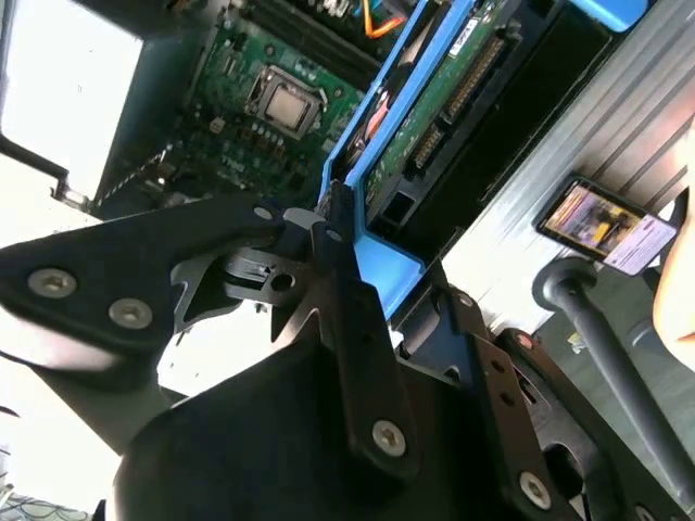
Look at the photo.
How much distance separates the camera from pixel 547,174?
47.8 cm

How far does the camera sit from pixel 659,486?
8.6 cm

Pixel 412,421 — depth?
6.9 cm

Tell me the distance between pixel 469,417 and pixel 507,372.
1.7 cm

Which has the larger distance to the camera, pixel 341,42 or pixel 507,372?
pixel 341,42

